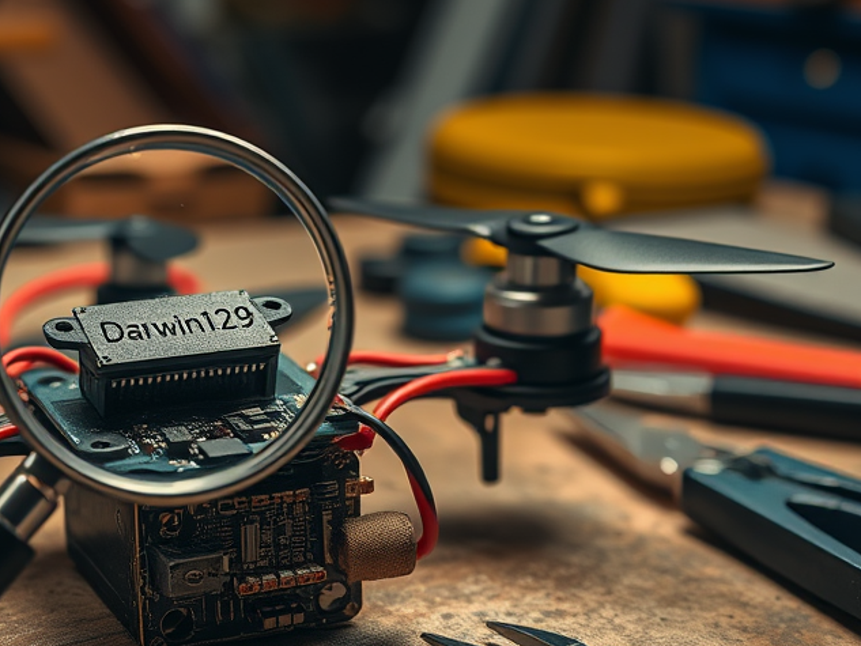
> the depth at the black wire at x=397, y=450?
0.389 m.
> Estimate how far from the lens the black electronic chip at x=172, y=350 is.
0.373 m.
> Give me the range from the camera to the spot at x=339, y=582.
0.381 m.
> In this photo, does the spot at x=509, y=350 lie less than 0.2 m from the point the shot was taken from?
No.
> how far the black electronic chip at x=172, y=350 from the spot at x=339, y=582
0.052 m.
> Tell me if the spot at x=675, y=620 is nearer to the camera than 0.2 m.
No.
